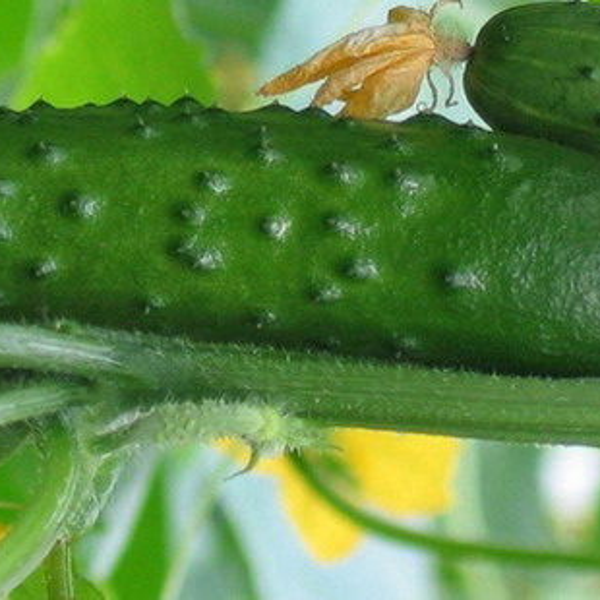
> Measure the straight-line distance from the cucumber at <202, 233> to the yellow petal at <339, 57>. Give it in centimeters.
3.3 cm
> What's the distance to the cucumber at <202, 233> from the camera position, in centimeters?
32.2 cm
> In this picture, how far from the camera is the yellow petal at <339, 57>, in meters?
0.342 m
